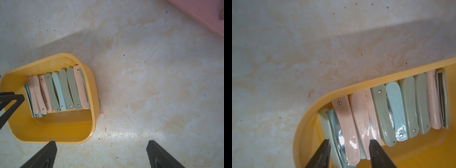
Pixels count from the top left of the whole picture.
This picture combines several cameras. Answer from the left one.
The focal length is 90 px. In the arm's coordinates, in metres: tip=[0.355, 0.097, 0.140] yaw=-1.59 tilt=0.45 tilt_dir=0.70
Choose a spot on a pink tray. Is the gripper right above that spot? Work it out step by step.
Pink tray: at (210, 17)
Spot straight below the gripper: (120, 103)
Gap right in the picture ≈ 0.132 m
Gap up in the picture ≈ 0.142 m
Picture right, in the arm's axes = (cos(yaw), sin(yaw)) = (cos(-1.59), sin(-1.59)) = (-0.019, -1.000)
Picture up, in the arm's axes = (-sin(yaw), cos(yaw)) = (1.000, -0.019)
Move = gap right * picture right + gap up * picture up = 0.132 * (-0.019, -1.000) + 0.142 * (1.000, -0.019) = (0.139, -0.135) m
New position = tip + move = (0.355, 0.097) + (0.139, -0.135) = (0.494, -0.038) m
Distance to move = sqrt(0.139^2 + (-0.135)^2) = 0.194 m
Lined up (within 0.02 m)? 0.194 >= 0.02, so no
